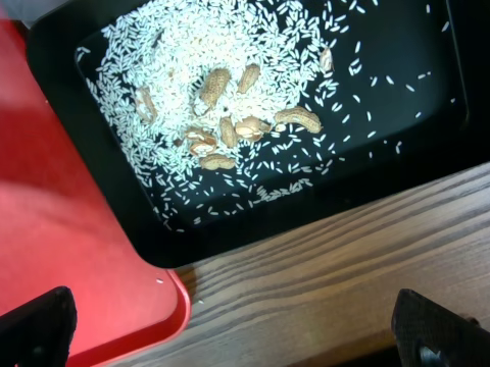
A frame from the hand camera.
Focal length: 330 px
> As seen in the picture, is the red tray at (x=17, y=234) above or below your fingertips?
Above
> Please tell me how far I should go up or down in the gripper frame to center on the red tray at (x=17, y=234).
Down 3.7 in
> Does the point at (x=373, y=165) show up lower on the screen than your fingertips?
No
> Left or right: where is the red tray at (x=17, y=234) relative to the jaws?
Left
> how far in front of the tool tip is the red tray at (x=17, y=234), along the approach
Roughly 6.9 in
